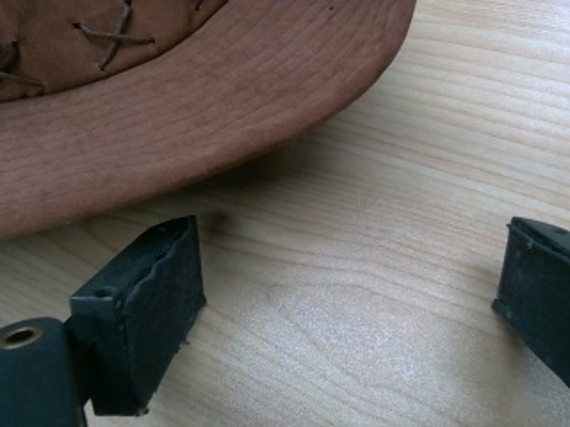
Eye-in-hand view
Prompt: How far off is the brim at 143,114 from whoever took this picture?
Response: 4.6 inches

